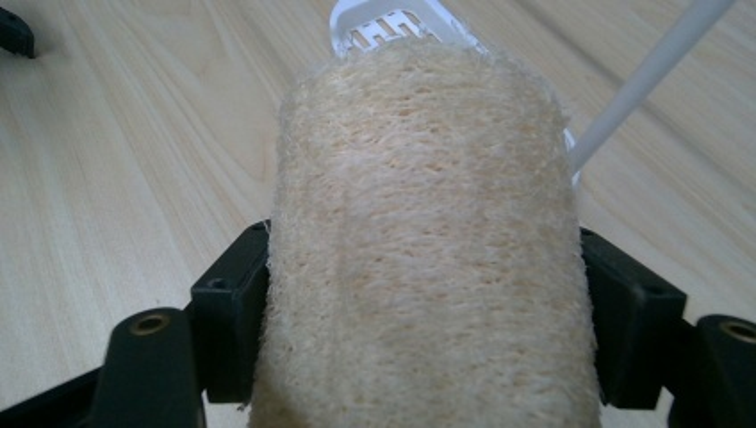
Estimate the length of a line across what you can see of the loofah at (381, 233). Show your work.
Real span: about 5.9 cm
Edges: (271, 233), (578, 233)
Span in pixels = 578 - 271 = 307 px
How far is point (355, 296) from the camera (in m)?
0.063
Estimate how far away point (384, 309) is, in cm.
6.1
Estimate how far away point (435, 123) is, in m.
0.067
